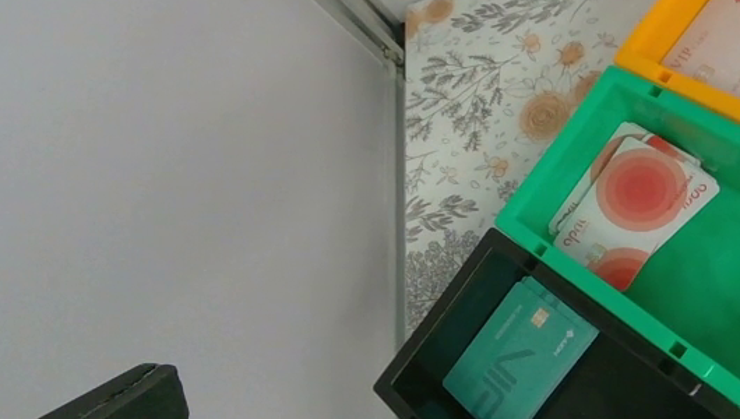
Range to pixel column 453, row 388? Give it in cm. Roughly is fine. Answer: 40 centimeters.
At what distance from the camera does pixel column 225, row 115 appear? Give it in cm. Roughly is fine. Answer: 41 centimeters.
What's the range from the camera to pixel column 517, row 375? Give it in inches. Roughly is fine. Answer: 15 inches.
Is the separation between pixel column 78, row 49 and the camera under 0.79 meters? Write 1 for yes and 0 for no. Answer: 1
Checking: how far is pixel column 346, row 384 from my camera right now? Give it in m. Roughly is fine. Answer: 0.45 meters.
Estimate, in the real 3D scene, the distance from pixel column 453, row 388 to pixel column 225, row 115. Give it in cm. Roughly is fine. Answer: 23 centimeters.
